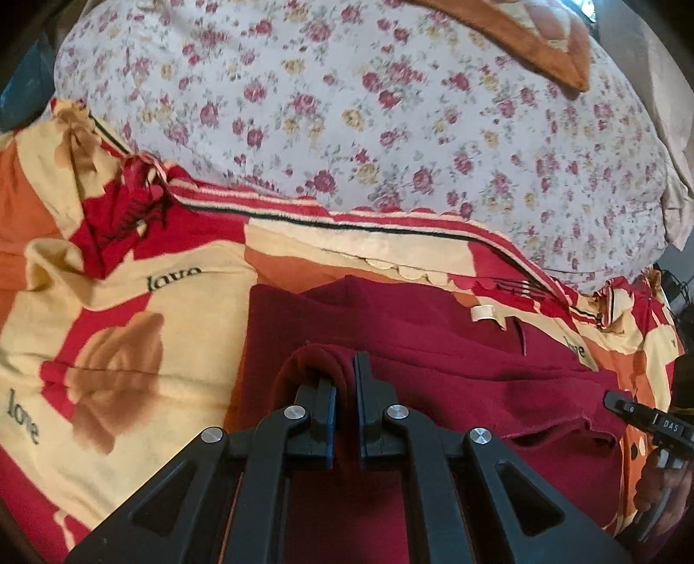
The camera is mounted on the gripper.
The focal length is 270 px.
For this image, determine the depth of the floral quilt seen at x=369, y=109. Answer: approximately 10 inches
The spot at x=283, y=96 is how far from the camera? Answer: approximately 9 inches
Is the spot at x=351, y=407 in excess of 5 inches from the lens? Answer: no
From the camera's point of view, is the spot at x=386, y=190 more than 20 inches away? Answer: no
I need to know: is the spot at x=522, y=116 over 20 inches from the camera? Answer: no
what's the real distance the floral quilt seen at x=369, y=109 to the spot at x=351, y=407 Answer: approximately 11 inches
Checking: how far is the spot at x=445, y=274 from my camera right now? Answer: approximately 12 inches
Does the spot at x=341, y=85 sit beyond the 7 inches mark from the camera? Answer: yes
